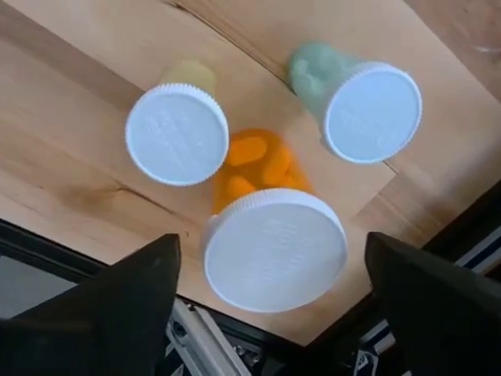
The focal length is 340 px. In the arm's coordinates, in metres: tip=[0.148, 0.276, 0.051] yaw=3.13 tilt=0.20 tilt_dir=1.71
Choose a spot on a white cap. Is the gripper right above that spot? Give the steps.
White cap: pixel (275, 236)
Going straight down, the gripper lands at: (278, 244)
Error right in the image ≈ -0.002 m
Error up in the image ≈ 0.008 m
Image right, in the arm's axes = (cos(yaw), sin(yaw)) = (cos(3.13), sin(3.13)) = (-1.000, 0.012)
Image up, in the arm's axes = (-sin(yaw), cos(yaw)) = (-0.012, -1.000)
Move = error right · image right + error up · image up = -0.002 · (-1.000, 0.012) + 0.008 · (-0.012, -1.000) = (0.002, -0.008) m
New position = tip + move = (0.148, 0.276) + (0.002, -0.008) = (0.150, 0.268) m
Length of the move = √(0.002² + (-0.008)²) = 0.008 m
Lined up (within 0.02 m)? 0.008 < 0.02, so yes
